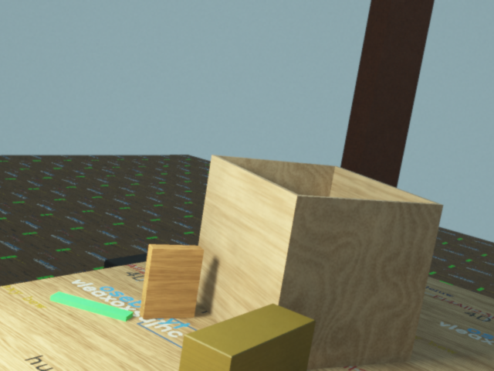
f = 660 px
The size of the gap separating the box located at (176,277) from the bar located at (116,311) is 9mm.
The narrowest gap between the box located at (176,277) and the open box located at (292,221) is 23mm.
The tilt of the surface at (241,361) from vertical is 0°.
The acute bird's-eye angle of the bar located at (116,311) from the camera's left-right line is 17°.
